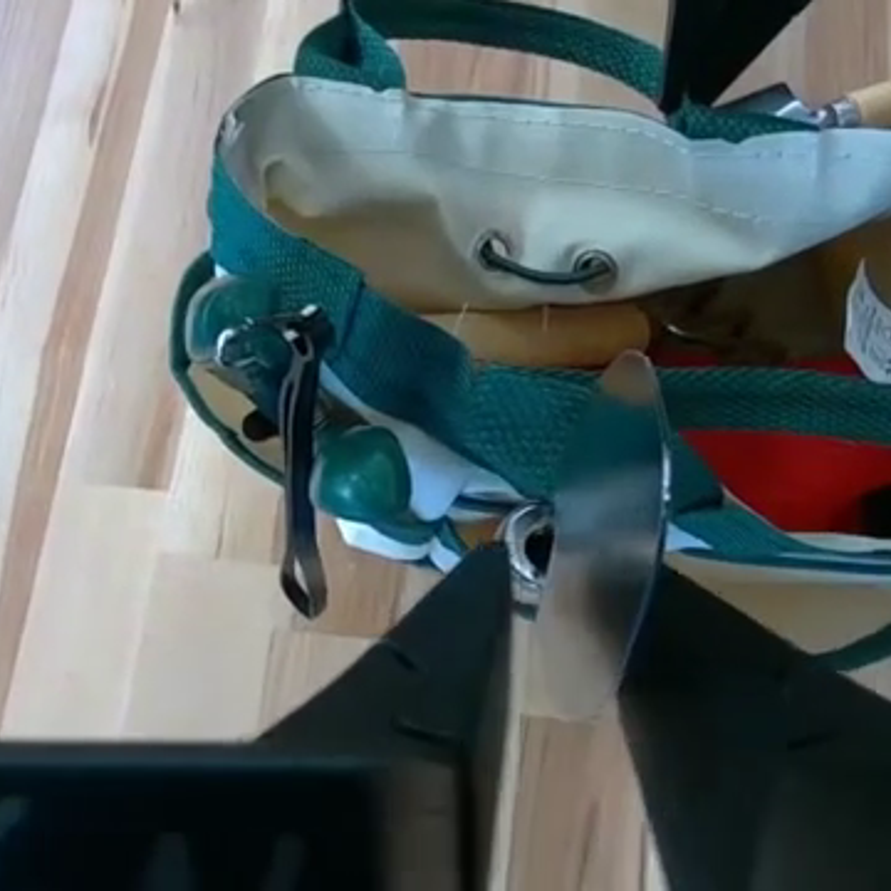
If the robot kept only the left half of the image, would the thin shiny metal blade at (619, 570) still be visible?
(A) no
(B) yes
(A) no
Where should a highlight box go to cover the thin shiny metal blade, right or left?
(A) right
(B) left
(A) right
